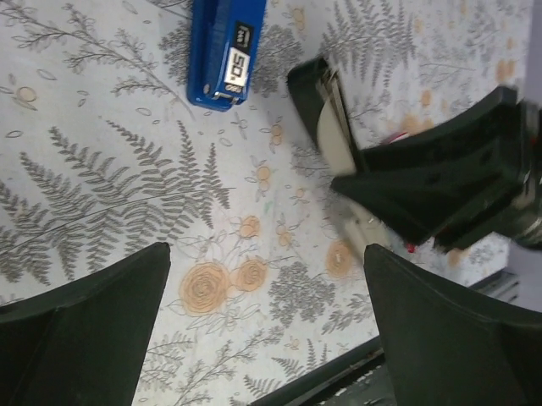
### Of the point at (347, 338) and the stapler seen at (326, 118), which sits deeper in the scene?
point at (347, 338)

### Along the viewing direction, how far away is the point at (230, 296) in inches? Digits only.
10.1

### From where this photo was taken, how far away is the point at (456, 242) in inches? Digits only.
8.9

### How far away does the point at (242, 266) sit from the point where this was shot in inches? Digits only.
10.3

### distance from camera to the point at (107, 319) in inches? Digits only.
3.7

